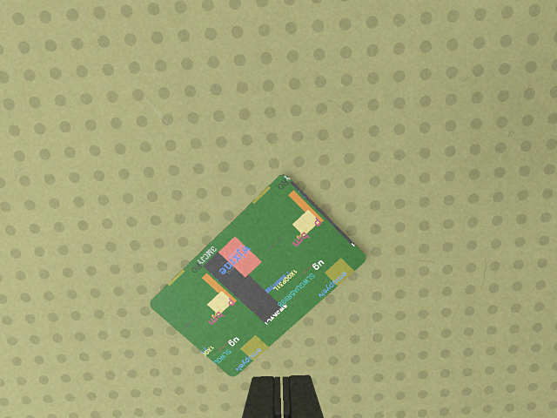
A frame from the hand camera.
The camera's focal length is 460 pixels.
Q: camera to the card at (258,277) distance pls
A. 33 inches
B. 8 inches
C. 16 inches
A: B
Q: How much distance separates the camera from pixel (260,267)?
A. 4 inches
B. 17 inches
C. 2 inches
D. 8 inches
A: D
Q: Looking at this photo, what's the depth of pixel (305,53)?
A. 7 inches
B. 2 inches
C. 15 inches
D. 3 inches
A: A
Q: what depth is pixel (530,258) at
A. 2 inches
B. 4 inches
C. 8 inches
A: C
